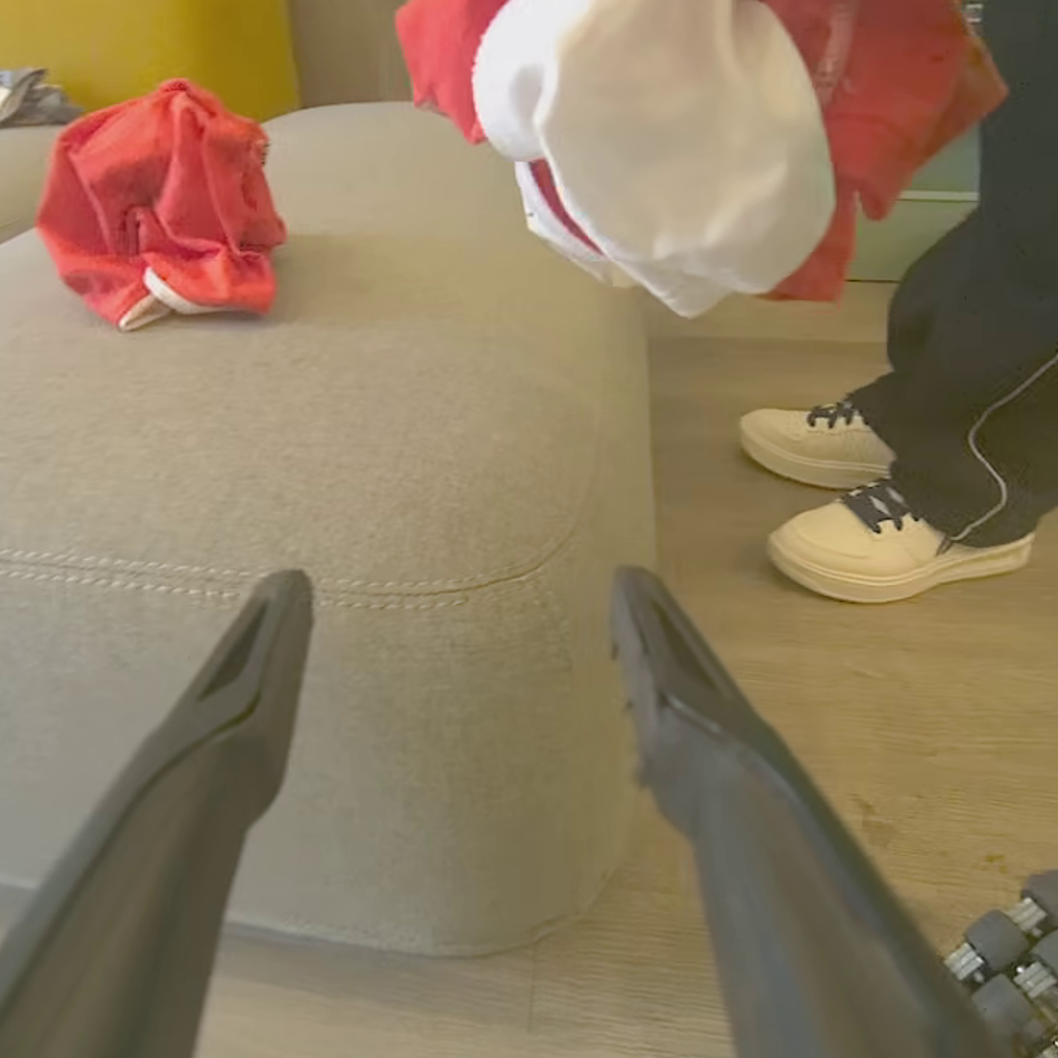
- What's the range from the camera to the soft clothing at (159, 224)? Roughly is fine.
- Looks like 16 in.
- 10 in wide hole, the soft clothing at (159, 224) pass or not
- Yes.
